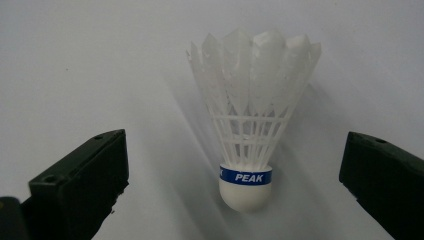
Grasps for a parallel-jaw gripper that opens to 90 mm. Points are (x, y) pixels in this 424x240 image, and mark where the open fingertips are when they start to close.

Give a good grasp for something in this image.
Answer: [[185, 115], [329, 98]]

